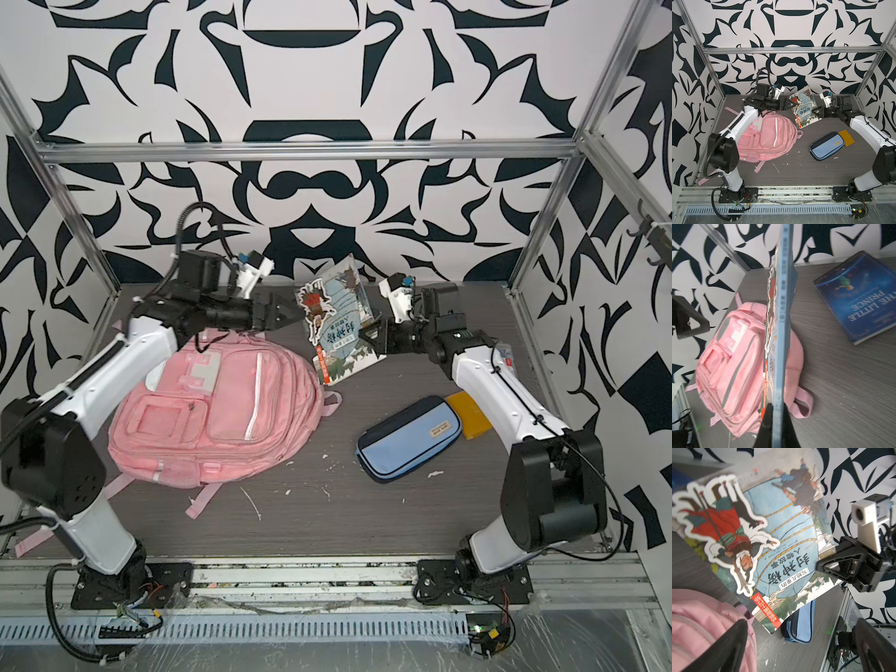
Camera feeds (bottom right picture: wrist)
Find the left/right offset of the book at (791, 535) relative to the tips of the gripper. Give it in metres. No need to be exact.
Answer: 0.01 meters to the left
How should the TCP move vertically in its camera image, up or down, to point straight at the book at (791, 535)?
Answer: Up
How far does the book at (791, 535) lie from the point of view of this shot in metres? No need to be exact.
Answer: 0.18 meters
